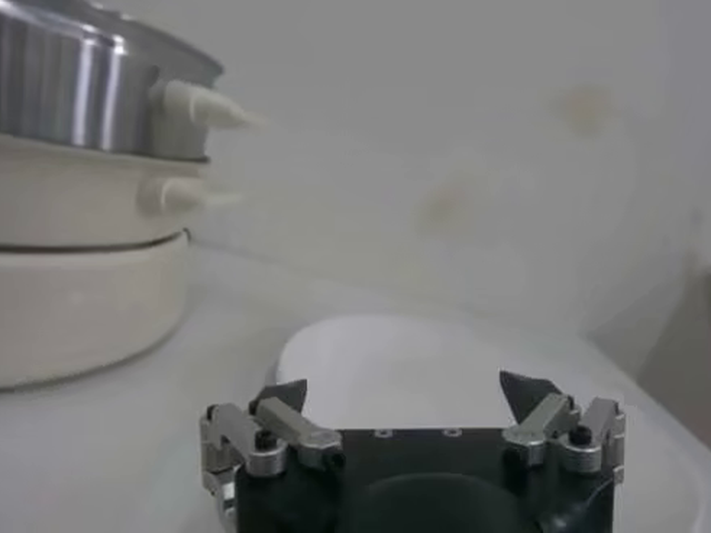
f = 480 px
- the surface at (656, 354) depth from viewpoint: 69.9 cm
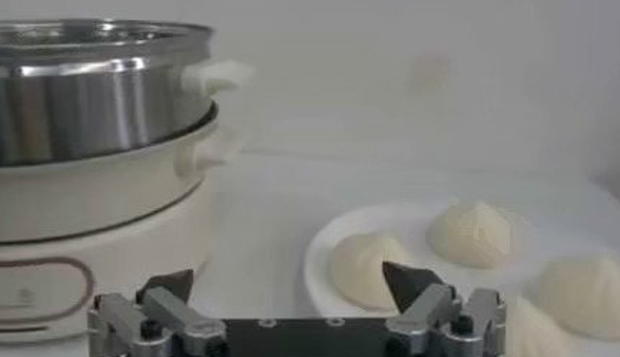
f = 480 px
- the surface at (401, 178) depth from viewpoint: 69.8 cm
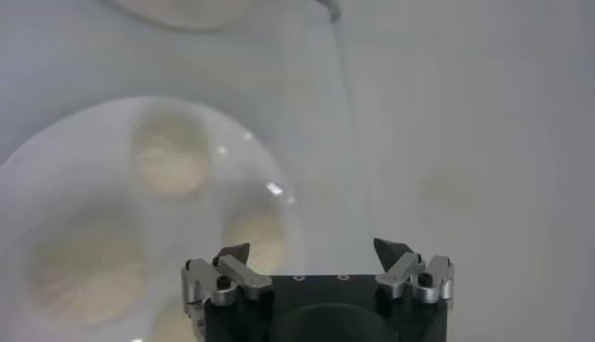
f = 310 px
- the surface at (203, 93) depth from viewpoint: 39.5 cm
